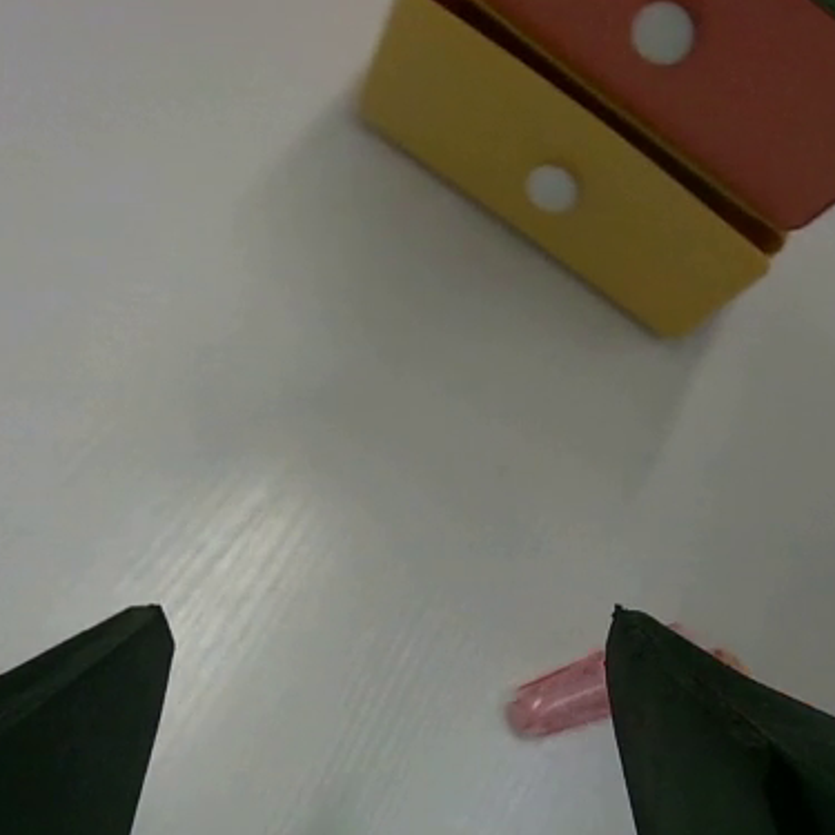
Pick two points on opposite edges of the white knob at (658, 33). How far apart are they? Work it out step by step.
Actual span ≈ 2.1 cm
Endpoints: (633, 33), (693, 33)
Span in pixels = 693 - 633 = 60 px
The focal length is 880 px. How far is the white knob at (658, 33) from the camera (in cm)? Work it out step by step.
Depth = focal length · actual span / span in pixels = 880 · 2.1 / 60 = 30.8 cm
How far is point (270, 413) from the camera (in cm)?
33.5
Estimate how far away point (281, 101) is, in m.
0.382
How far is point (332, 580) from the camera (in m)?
0.323
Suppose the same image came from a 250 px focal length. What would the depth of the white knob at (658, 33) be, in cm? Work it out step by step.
Depth = focal length · actual span / span in pixels = 250 · 2.1 / 60 = 8.8 cm
